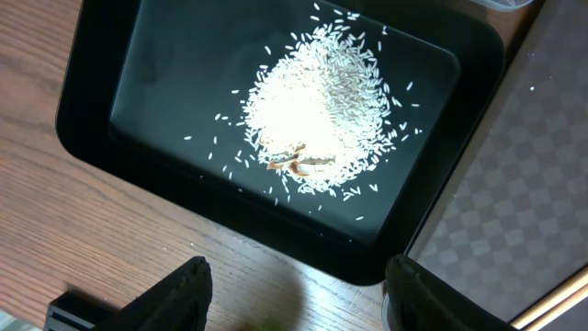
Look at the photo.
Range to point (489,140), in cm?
21.8 centimeters
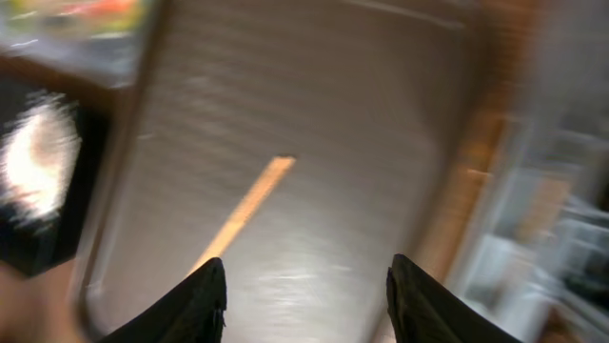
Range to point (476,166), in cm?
22.4 centimeters
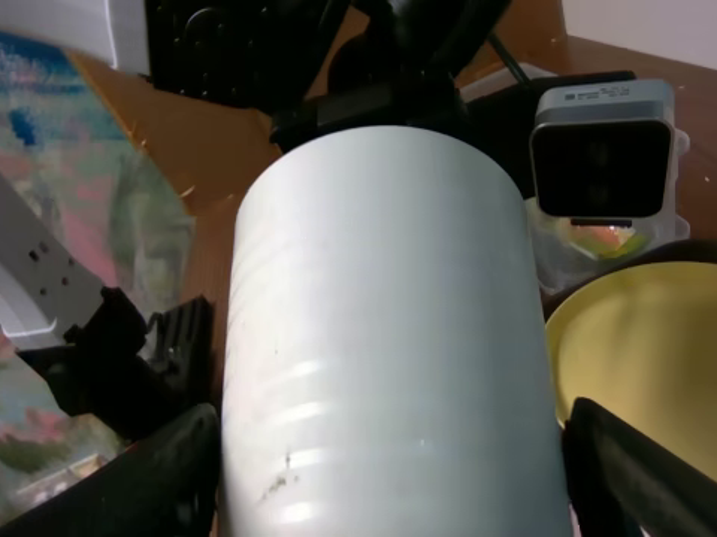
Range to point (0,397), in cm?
108.7 centimeters
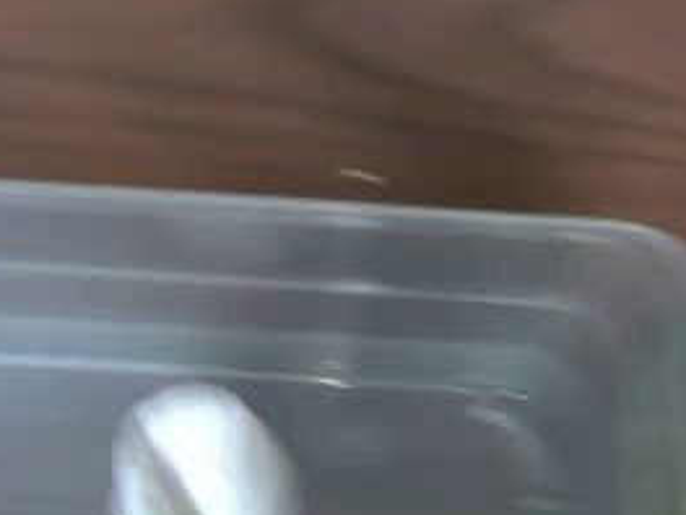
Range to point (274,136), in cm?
30.4 centimeters
